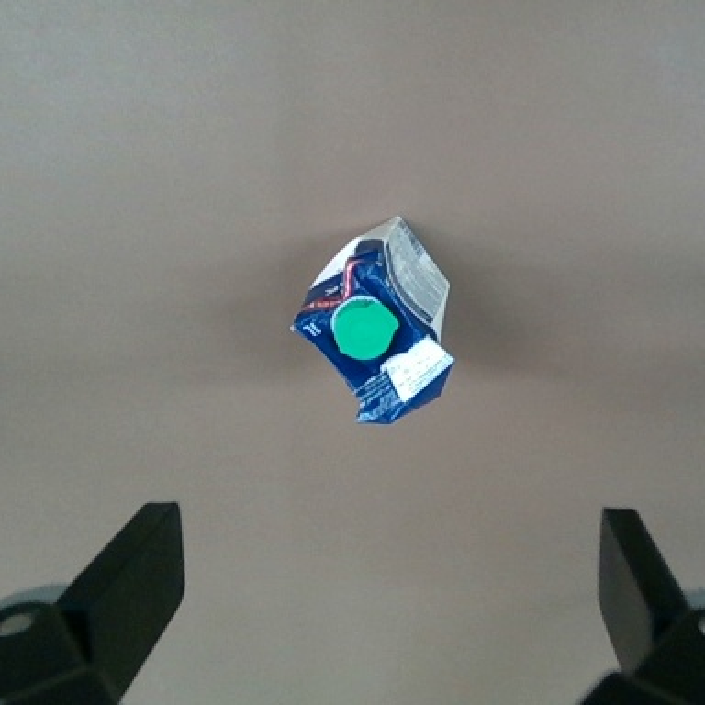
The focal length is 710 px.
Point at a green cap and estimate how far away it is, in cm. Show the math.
Position in the image: (364, 327)
Edge pixels: (340, 305), (384, 349)
Apparent size = sqrt((384 - 340)^2 + (349 - 305)^2) = 62 px
Actual size: about 3.3 cm
Distance from the camera = focal length * actual size / apparent size = 710 * 3.3 / 62 = 37.8 cm
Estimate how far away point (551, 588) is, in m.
0.622
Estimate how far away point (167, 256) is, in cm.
56.0
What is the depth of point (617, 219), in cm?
56.3
